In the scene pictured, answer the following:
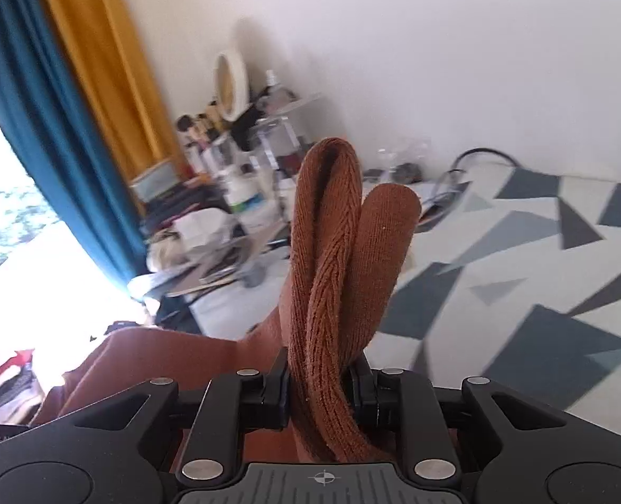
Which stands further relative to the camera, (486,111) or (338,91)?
(338,91)

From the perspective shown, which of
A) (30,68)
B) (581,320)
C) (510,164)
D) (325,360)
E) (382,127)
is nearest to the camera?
(325,360)

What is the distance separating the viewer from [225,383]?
0.088m

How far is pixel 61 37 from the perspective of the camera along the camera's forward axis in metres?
1.075

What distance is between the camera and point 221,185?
3.856 ft

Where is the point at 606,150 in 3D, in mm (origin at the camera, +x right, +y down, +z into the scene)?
(403, -141, 418)

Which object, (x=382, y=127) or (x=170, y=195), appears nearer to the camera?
(x=382, y=127)

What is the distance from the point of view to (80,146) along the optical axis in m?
1.149

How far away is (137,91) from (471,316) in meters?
1.305

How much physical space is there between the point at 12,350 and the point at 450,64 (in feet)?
5.801

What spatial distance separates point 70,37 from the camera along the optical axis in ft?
3.492

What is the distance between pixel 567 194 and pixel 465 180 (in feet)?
0.631

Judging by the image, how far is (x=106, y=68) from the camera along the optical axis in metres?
1.184

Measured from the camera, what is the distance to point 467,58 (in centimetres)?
52.9

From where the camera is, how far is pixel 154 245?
1.043m

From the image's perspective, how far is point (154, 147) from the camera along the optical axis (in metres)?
1.293

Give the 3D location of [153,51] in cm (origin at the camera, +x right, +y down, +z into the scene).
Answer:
(-58.5, -74.7, 125.8)

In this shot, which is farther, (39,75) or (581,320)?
(39,75)

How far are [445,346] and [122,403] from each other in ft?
1.133

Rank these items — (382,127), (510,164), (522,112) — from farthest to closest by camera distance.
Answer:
(382,127)
(510,164)
(522,112)

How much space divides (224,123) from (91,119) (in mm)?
498

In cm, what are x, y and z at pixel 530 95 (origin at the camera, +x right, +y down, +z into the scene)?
(31.8, -22.9, 47.9)

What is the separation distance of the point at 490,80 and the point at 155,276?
905 mm
